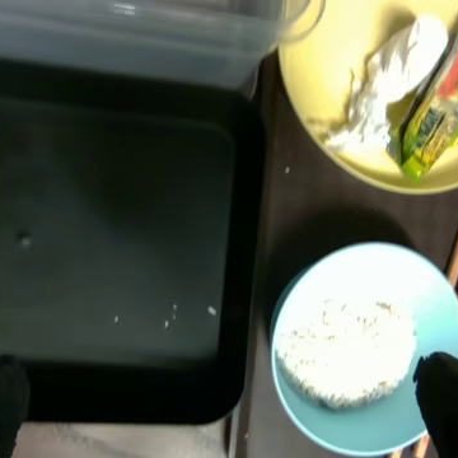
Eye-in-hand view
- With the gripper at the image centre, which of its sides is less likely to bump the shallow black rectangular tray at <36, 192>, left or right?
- right
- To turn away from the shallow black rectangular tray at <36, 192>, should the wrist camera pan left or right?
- right
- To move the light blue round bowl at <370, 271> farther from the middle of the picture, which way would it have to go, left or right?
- right
